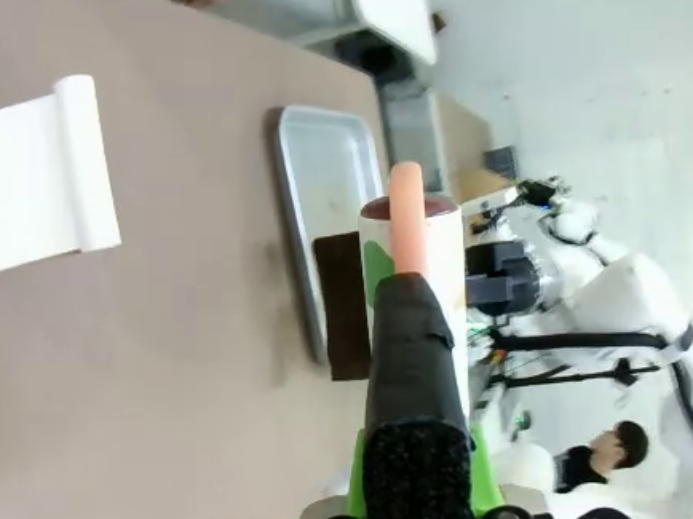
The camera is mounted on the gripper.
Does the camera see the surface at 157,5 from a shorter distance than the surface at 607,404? yes
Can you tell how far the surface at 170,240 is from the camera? ~52 cm
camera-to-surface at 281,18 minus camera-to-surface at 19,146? ~182 cm
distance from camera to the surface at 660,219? ~376 cm
